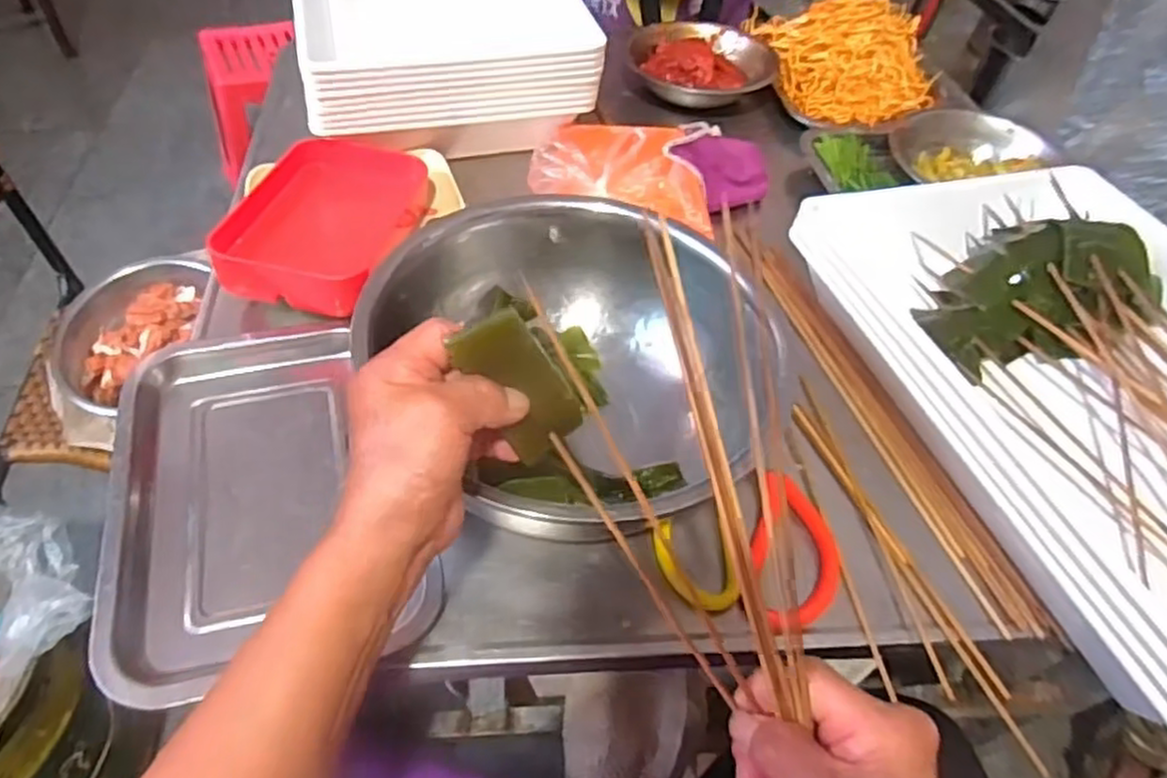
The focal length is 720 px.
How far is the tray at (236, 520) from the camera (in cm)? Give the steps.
Endpoints: (246, 336), (198, 701)
Real size ≈ 23.7 cm
Apparent size = √((246 - 198)² + (701 - 336)²) = 368 px
Depth = focal length × real size / apparent size = 720 × 23.7 / 368 = 46.4 cm
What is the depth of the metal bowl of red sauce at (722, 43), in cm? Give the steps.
Endpoints: (627, 64), (777, 64)
Real size ≈ 16.6 cm
Apparent size = 777 - 627 = 150 px
Depth = focal length × real size / apparent size = 720 × 16.6 / 150 = 79.7 cm
